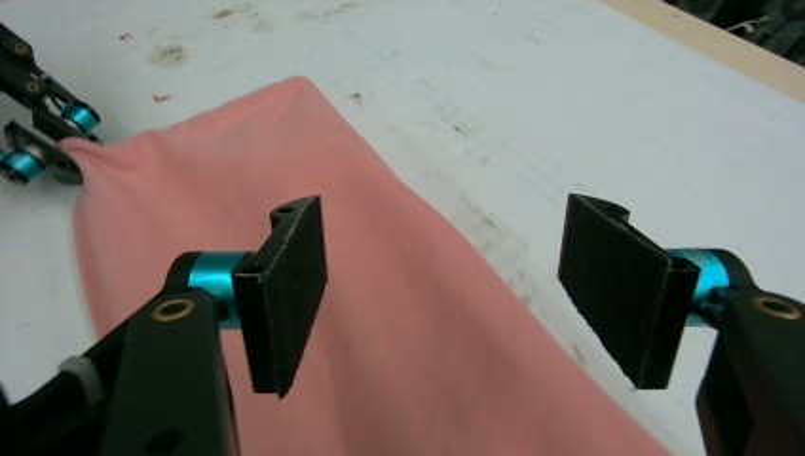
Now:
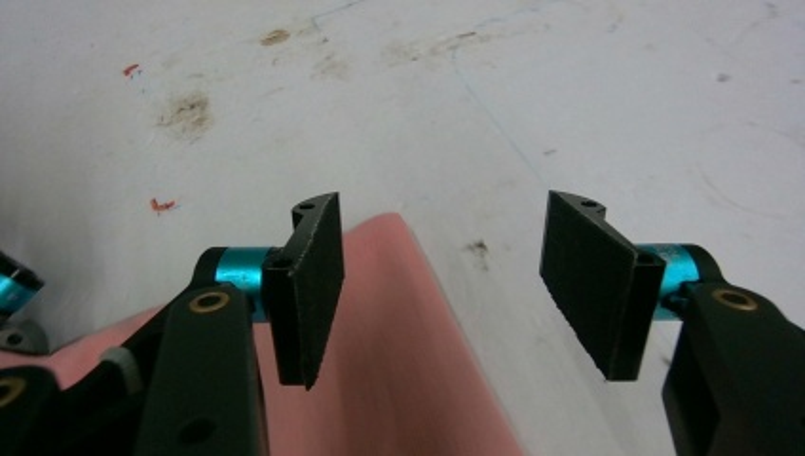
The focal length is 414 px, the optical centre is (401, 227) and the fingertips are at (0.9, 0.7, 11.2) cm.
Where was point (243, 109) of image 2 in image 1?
[207, 50]
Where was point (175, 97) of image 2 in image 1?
[159, 48]
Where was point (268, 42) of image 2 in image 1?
[218, 17]
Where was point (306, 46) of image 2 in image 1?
[244, 17]
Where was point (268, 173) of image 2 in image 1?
[228, 78]
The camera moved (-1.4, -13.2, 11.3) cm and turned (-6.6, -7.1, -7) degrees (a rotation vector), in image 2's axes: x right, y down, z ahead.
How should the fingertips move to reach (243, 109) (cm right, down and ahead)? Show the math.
Same point in image 1: (207, 50)
Lens distortion: small
Corrected for the turn = (207, 50) rotated by (6.6, 7.1, 7) degrees = (283, -20)
Disparity in y = -20 - 109 = -129 px
Pixels from centre = -20 - 227 = -247 px
Depth = (focal length * move down - pixels from centre * move ahead) / disparity = (414 * (-13.2) - (-247) * 11.3) / (-129) = (-5464.8 - (-2791.1)) / (-129) = -2673.7 / (-129) = 20.7 cm
Right of the camera = (x - centre x) * depth / focal length = (243 - 401) * 20.7 / 414 = -7.9 cm
Down from the camera = (y - centre y) * depth / focal length = (109 - 227) * 20.7 / 414 = -5.9 cm
From the fingertips = (right, down, depth) - fingertips = (-7.9, -5.9, 20.7) - (0.9, 0.7, 11.2) = (-8.8, -6.6, 9.5) cm
Between the fingers? no
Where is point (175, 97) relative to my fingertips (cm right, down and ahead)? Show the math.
Same point in image 1: (159, 48)
Lens distortion: small
Corrected for the turn = (159, 48) rotated by (6.6, 7.1, 7) degrees = (237, -25)
Disparity in y = -25 - 97 = -122 px
Pixels from centre = -25 - 227 = -252 px
Depth = (focal length * move down - pixels from centre * move ahead) / disparity = (414 * (-13.2) - (-252) * 11.3) / (-122) = (-5464.8 - (-2847.6)) / (-122) = -2617.2 / (-122) = 21.5 cm
Right of the camera = (x - centre x) * depth / focal length = (175 - 401) * 21.5 / 414 = -11.7 cm
Down from the camera = (y - centre y) * depth / focal length = (97 - 227) * 21.5 / 414 = -6.8 cm
From the fingertips = (right, down, depth) - fingertips = (-11.7, -6.8, 21.5) - (0.9, 0.7, 11.2) = (-12.6, -7.5, 10.3) cm
Between the fingers? no
